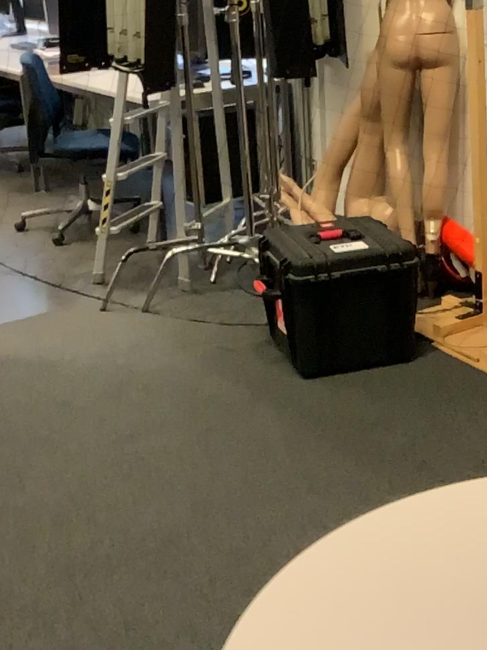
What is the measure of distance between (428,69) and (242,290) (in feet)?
4.01

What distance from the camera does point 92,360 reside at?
396 cm

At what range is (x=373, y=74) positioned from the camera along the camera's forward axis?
14.0 ft

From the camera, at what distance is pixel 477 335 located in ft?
12.7

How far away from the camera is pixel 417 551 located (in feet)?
4.55

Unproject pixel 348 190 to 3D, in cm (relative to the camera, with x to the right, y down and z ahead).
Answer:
(44, -57, 450)

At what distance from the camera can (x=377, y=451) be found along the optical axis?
3189mm

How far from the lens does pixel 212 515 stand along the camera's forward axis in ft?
9.52

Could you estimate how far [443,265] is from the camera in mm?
4186

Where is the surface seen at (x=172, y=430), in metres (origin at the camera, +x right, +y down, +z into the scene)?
(-0.22, 0.33, 3.39)

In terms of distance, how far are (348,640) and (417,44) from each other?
3223 mm

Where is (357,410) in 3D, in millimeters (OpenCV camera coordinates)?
(367, 272, 3450)

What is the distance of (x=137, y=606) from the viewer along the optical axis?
2540 mm

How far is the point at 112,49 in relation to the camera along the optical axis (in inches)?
163
